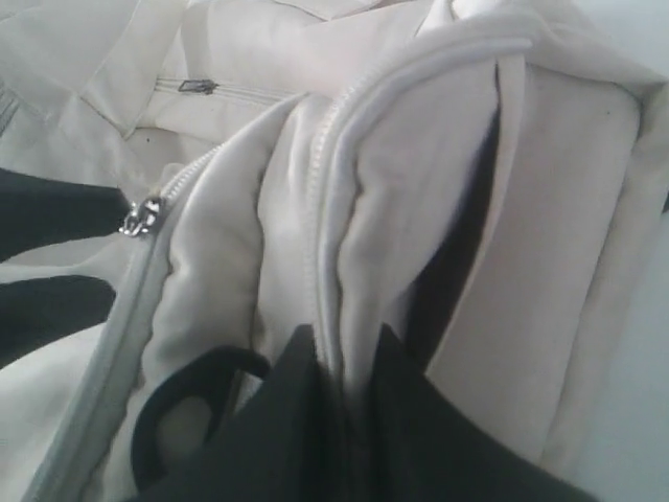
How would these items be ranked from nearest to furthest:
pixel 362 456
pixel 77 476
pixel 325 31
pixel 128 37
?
pixel 362 456 < pixel 77 476 < pixel 325 31 < pixel 128 37

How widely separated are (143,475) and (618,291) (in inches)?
6.82

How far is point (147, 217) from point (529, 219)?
13.4 cm

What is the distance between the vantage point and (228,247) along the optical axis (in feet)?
0.466

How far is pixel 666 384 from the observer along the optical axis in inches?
7.26

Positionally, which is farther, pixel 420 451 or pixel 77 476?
pixel 77 476

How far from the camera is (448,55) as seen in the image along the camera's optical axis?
110 mm

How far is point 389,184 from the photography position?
0.105 m

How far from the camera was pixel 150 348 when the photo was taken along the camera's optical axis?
13.6 centimetres

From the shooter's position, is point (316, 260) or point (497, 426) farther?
point (497, 426)

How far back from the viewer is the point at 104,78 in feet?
1.118

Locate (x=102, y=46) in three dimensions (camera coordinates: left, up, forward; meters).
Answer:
(0.156, 0.125, 0.352)

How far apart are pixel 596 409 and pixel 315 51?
0.211 metres

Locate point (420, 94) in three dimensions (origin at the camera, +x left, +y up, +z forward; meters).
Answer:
(-0.019, 0.029, 0.110)

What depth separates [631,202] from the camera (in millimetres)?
200

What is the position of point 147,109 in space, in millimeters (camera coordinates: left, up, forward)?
(129, 84, 359)

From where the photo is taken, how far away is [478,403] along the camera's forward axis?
181 mm

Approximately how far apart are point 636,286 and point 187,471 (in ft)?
0.621

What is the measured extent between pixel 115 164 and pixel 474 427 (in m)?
0.329

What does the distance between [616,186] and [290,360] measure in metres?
0.157

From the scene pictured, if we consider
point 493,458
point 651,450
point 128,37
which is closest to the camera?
point 493,458

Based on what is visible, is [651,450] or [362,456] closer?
[362,456]

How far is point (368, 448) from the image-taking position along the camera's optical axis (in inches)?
3.79
